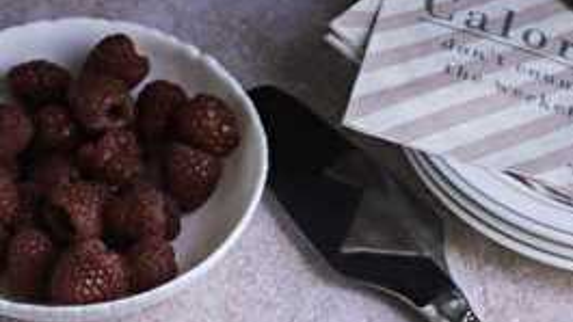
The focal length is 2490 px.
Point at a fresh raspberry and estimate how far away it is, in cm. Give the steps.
Position in the image: (89, 275)
Endpoints: (50, 286), (126, 269)
Span in the image = √((126 − 50)² + (286 − 269)²) = 78 px
Actual span ≈ 2.8 cm
Distance from the camera = focal length × actual span ÷ span in the image = 2490 × 2.8 ÷ 78 = 89.4 cm
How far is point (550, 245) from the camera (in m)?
0.928
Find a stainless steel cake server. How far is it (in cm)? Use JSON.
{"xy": [424, 282], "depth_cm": 93.7}
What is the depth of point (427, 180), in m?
0.947
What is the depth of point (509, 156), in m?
0.945
